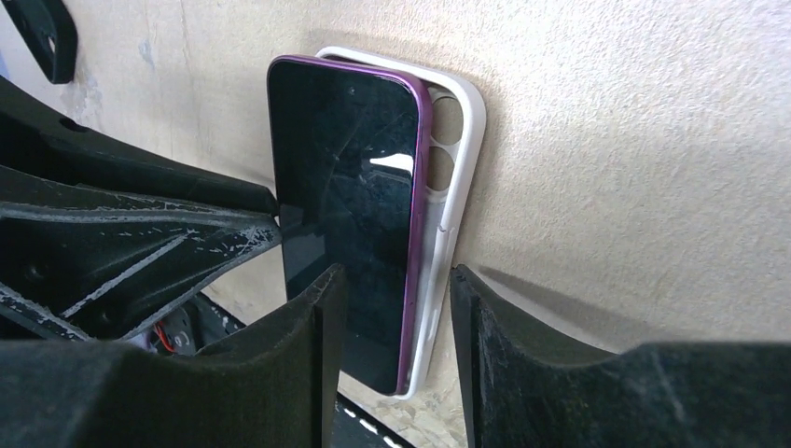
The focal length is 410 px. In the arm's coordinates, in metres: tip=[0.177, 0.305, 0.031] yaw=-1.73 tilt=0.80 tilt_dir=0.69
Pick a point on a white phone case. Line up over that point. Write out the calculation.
White phone case: at (446, 201)
Going straight down, the gripper lands at: (404, 268)
Error right in the image ≈ 0.012 m
Error up in the image ≈ 0.027 m
Image right, in the arm's axes = (cos(yaw), sin(yaw)) = (cos(-1.73), sin(-1.73)) = (-0.159, -0.987)
Image up, in the arm's axes = (-sin(yaw), cos(yaw)) = (0.987, -0.159)
Move = error right × image right + error up × image up = 0.012 × (-0.159, -0.987) + 0.027 × (0.987, -0.159) = (0.025, -0.016) m
New position = tip + move = (0.177, 0.305) + (0.025, -0.016) = (0.202, 0.289) m
Distance to move = √(0.025² + (-0.016)²) = 0.030 m
Already lined up (within 0.02 m)? 0.030 ≥ 0.02, so no
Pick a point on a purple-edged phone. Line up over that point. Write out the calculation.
Purple-edged phone: at (350, 109)
Going straight down, the gripper lands at: (404, 268)
Error right in the image ≈ -0.020 m
Error up in the image ≈ 0.057 m
Image right, in the arm's axes = (cos(yaw), sin(yaw)) = (cos(-1.73), sin(-1.73)) = (-0.159, -0.987)
Image up, in the arm's axes = (-sin(yaw), cos(yaw)) = (0.987, -0.159)
Move = error right × image right + error up × image up = -0.020 × (-0.159, -0.987) + 0.057 × (0.987, -0.159) = (0.059, 0.011) m
New position = tip + move = (0.177, 0.305) + (0.059, 0.011) = (0.236, 0.316) m
Distance to move = √(0.059² + 0.011²) = 0.060 m
Already lined up (within 0.02 m)? 0.060 ≥ 0.02, so no
